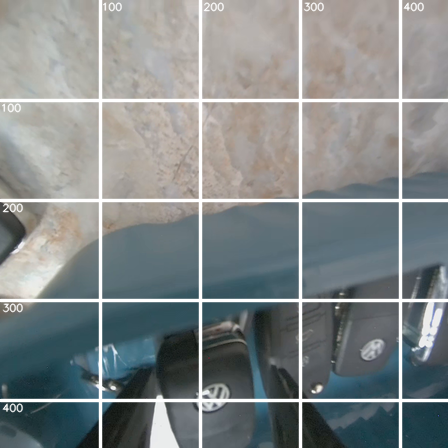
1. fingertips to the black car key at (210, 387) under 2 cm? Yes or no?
Yes.
